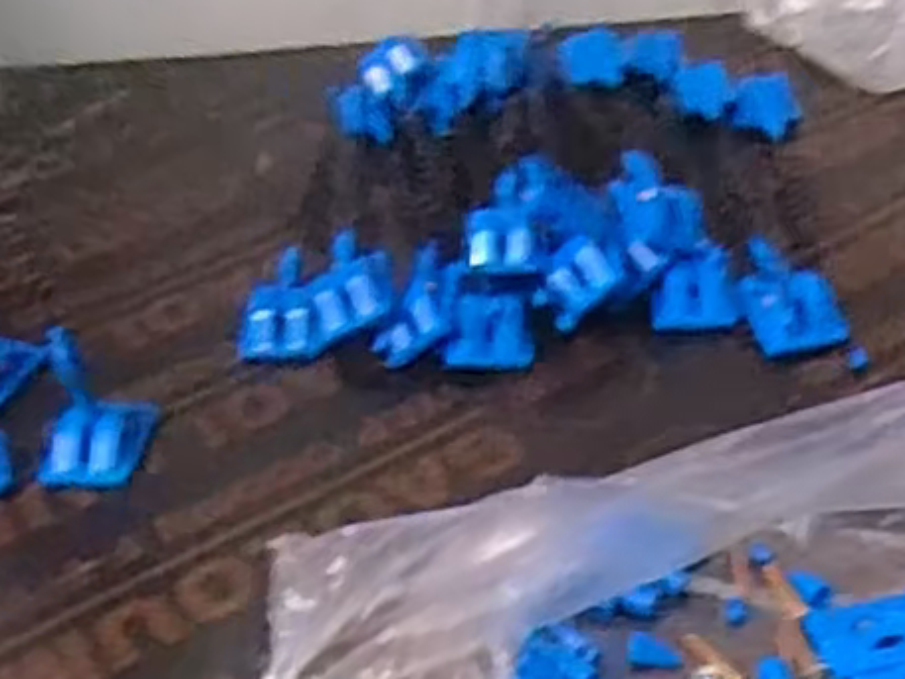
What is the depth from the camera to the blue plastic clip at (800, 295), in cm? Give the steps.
Opposite edges: (767, 241), (767, 357)
Actual size parallel to the image plane: about 4.9 cm
Size in pixels = 357 - 241 = 116 px
Focal length: about 1330 px
Distance = focal length * actual size / size in pixels = 1330 * 4.9 / 116 = 56.2 cm
